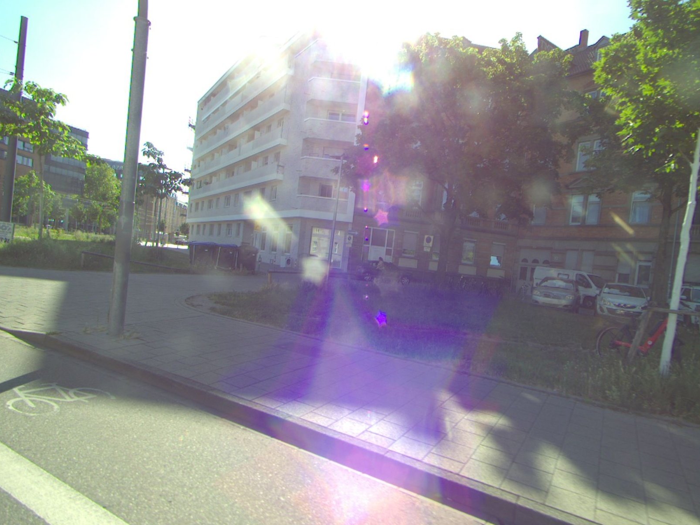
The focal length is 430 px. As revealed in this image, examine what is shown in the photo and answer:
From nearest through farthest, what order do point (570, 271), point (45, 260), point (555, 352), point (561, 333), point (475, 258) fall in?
point (555, 352)
point (561, 333)
point (45, 260)
point (570, 271)
point (475, 258)

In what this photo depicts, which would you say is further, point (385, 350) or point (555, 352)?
point (555, 352)

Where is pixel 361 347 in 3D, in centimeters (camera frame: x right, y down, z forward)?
(19, 132, 689)

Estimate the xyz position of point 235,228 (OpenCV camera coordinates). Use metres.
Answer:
(-12.35, -3.53, 47.37)

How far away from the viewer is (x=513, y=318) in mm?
13099

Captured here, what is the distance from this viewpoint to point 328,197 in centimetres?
3784

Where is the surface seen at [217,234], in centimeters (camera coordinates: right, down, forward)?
(-1610, -321, 5327)

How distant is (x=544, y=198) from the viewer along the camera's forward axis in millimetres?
15396

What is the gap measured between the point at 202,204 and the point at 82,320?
54991 millimetres

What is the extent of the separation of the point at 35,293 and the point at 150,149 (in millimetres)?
16178

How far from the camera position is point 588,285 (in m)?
24.8

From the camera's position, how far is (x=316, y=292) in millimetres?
14219

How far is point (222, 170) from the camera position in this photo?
50790mm

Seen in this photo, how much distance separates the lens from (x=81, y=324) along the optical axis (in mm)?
6791

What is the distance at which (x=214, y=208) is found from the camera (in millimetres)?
53630

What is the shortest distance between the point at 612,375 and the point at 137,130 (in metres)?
7.24

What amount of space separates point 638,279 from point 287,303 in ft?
82.4

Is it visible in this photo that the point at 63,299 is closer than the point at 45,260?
Yes

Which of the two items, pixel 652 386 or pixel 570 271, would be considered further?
pixel 570 271

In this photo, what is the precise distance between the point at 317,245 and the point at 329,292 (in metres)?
23.5

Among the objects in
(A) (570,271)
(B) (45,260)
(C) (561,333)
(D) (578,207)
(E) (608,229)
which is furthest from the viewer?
(D) (578,207)

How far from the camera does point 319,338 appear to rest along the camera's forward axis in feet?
23.6

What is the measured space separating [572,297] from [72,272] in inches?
704
